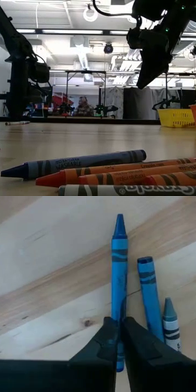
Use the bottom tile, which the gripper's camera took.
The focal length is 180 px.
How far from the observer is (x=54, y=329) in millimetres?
106

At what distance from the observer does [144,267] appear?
8.5 centimetres

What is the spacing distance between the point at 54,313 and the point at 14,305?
0.023 metres

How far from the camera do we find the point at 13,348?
0.374 feet

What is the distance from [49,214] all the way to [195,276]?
0.256 ft

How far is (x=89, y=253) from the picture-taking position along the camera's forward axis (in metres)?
0.089

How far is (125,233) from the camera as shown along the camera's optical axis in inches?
3.25

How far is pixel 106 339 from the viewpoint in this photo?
7.3 centimetres

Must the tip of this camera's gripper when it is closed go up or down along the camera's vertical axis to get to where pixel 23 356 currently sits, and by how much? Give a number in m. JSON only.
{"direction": "down", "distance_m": 0.021}

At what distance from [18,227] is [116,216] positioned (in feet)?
0.159

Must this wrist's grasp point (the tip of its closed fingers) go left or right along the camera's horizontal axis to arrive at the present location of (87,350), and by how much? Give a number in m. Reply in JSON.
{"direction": "left", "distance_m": 0.018}

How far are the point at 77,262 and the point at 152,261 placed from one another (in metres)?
0.037

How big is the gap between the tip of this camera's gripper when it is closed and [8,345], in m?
0.073

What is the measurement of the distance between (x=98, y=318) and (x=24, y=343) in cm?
5.1

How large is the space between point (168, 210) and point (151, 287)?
0.036 m

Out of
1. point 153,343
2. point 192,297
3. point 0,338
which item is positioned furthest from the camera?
point 0,338

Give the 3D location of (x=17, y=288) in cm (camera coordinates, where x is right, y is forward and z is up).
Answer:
(-4.5, 10.0, 0.3)

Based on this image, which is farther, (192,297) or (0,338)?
(0,338)

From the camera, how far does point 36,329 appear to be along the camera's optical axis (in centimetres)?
10.7

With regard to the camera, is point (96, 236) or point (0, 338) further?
point (0, 338)

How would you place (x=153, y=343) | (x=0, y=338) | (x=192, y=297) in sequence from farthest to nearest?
1. (x=0, y=338)
2. (x=192, y=297)
3. (x=153, y=343)

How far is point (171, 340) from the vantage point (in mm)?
95

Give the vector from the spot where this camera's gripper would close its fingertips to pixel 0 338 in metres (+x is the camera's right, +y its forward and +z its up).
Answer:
(-0.076, 0.004, -0.008)

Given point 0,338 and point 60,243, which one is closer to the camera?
point 60,243

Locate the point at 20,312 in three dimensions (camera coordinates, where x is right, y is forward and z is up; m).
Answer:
(-0.045, 0.105, -0.011)

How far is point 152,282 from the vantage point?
0.086 m

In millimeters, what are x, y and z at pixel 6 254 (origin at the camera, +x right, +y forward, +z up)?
(-48, 94, 21)
